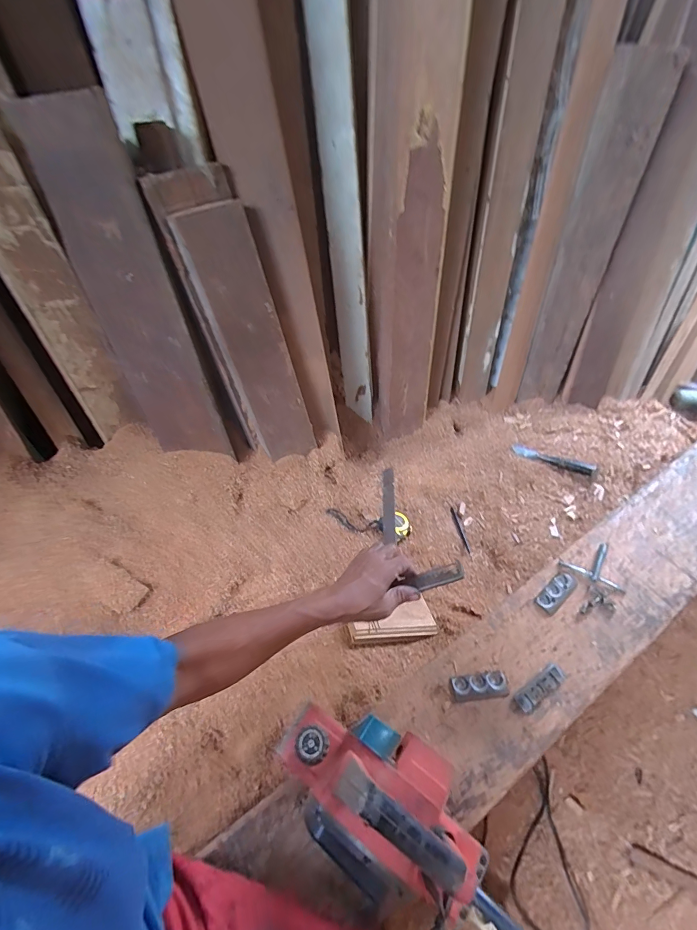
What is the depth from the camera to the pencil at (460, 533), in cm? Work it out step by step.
Edges: (452, 506), (469, 555)
True size across the line of sight ≈ 12.4 cm
Size in pixels = √((469 - 452)² + (555 - 506)²) = 52 px
Focal length ≈ 390 px
Distance = focal length · true size / size in pixels = 390 · 12.4 / 52 = 93.0 cm
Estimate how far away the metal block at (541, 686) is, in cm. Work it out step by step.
Edges: (517, 709), (560, 668)
True size across the line of sight ≈ 8.8 cm
Size in pixels = √((560 - 517)² + (709 - 668)²) = 59 px
Distance = focal length · true size / size in pixels = 390 · 8.8 / 59 = 58.2 cm
